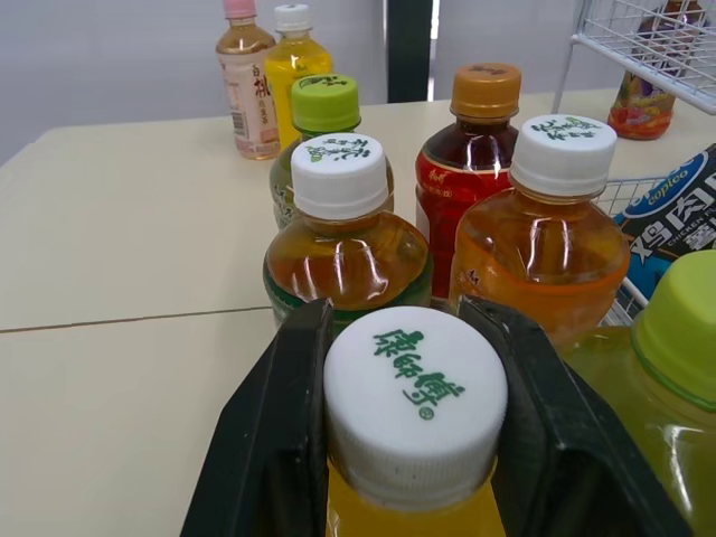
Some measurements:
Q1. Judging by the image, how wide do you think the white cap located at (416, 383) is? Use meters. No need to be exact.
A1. 0.03

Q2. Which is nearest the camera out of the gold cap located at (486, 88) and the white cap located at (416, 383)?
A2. white cap

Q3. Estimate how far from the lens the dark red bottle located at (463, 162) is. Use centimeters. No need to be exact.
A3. 21

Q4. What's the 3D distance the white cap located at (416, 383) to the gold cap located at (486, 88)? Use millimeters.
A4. 161

